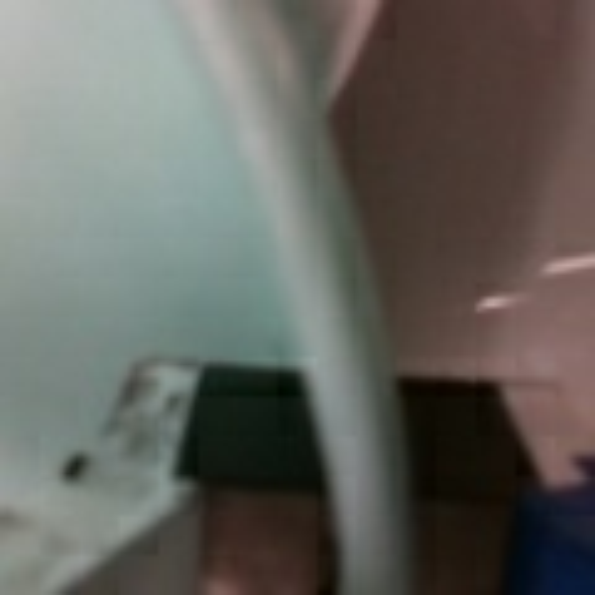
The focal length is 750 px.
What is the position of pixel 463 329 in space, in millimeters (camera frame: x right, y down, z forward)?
(29, 2, 152)

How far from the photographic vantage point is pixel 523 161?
14.0 cm

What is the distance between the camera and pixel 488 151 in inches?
5.56

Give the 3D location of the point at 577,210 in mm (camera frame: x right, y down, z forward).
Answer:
(47, -20, 139)

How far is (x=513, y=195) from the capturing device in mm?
142

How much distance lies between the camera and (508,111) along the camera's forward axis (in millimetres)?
138

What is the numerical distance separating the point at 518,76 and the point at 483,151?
0.014 metres

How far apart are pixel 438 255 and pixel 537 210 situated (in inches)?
0.80

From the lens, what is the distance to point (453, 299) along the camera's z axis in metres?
0.151

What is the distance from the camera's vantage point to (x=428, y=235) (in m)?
0.149

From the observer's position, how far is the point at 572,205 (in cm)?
14.0

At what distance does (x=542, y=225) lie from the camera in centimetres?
14.2

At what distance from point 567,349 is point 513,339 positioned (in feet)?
0.034

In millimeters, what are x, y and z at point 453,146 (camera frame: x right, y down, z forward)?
(25, -33, 143)

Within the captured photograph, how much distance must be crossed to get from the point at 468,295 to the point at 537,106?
37 mm

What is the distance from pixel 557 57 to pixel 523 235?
0.105 feet

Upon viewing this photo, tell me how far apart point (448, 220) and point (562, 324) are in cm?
3.0

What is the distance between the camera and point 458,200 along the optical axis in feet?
0.476
